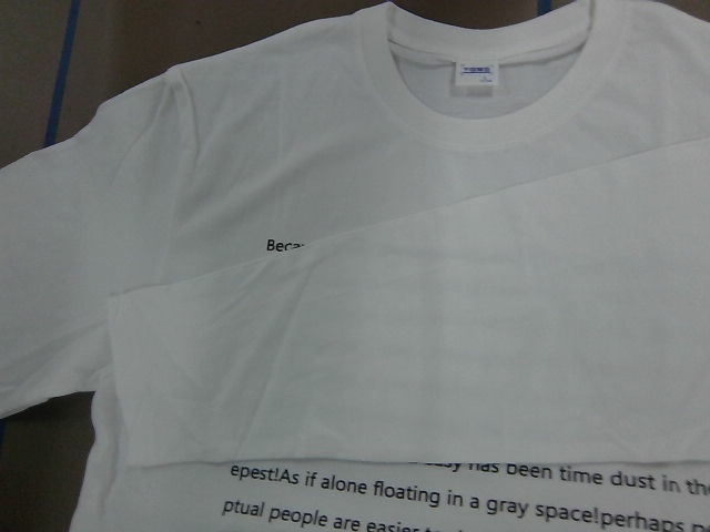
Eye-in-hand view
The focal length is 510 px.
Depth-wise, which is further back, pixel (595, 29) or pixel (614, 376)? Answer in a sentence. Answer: In this photo, of pixel (595, 29) and pixel (614, 376), the more distant one is pixel (595, 29).
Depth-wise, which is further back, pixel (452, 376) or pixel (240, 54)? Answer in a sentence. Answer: In this photo, of pixel (452, 376) and pixel (240, 54), the more distant one is pixel (240, 54).
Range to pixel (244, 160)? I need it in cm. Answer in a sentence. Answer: Pixel (244, 160) lies at roughly 39.4 cm from the camera.
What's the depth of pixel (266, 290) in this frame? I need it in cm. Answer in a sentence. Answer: Pixel (266, 290) sits 37.1 cm from the camera.
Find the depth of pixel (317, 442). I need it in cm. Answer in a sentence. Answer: From the viewpoint of this photo, pixel (317, 442) is 34.4 cm away.
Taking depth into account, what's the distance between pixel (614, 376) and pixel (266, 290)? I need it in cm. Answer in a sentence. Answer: The direct distance between pixel (614, 376) and pixel (266, 290) works out to 23.8 cm.
